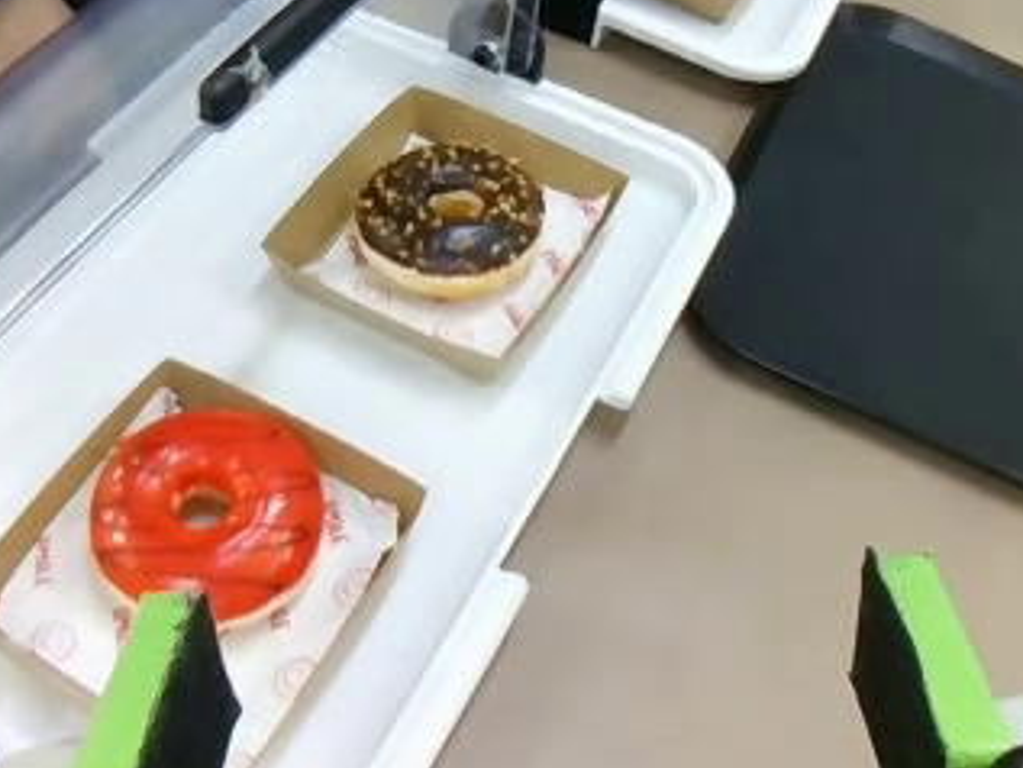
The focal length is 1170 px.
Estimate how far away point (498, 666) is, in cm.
44.4
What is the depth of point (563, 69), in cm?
70.4
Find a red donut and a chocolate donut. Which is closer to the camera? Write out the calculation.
Red donut: at (211, 492), depth ≈ 45.1 cm
Chocolate donut: at (450, 217), depth ≈ 56.9 cm
Compare the depths: 45.1 < 56.9
Closer to the camera: red donut
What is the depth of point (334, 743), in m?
0.410
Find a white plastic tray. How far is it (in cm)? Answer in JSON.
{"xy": [162, 288], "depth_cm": 54.6}
